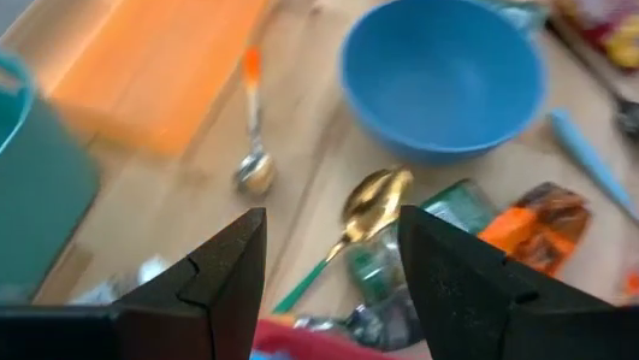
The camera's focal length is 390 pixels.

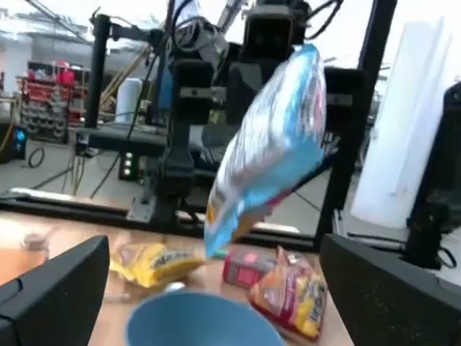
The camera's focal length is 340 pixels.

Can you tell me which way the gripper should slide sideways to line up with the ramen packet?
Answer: Left.
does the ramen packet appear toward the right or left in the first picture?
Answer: Right.
